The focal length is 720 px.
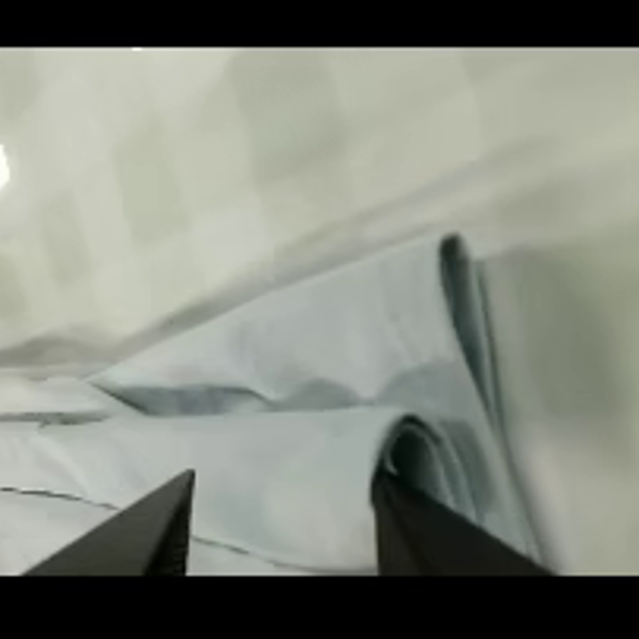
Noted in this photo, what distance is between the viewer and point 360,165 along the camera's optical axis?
196mm

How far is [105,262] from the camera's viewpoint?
11.98 inches

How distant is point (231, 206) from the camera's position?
0.238 metres

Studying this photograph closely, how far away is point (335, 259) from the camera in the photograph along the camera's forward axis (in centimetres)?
20.9

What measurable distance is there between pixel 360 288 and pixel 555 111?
0.066 metres

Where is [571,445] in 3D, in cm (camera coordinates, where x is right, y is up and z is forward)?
(5.9, -2.9, 17.1)

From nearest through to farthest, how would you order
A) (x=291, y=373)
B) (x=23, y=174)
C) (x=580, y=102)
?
(x=580, y=102), (x=291, y=373), (x=23, y=174)

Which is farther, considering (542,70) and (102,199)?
(102,199)

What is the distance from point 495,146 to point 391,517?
0.090 m

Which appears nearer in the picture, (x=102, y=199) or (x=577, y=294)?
(x=577, y=294)

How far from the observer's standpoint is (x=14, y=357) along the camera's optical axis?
40.0 centimetres

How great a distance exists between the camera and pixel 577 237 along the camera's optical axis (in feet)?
0.520

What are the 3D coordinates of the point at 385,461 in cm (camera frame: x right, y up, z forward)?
(1.8, -3.9, 19.8)

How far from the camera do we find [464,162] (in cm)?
17.4

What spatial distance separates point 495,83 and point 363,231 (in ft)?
0.170

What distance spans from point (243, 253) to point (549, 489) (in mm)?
120

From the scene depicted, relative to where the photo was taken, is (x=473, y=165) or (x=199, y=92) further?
(x=199, y=92)

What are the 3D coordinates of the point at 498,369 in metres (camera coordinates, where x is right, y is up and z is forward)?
(0.044, -0.012, 0.179)

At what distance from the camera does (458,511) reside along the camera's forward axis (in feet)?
0.614

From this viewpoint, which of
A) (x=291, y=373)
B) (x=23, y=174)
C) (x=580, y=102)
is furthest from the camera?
(x=23, y=174)

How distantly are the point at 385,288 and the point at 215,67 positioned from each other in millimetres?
94

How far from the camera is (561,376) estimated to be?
0.552ft

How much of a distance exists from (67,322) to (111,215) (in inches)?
3.01
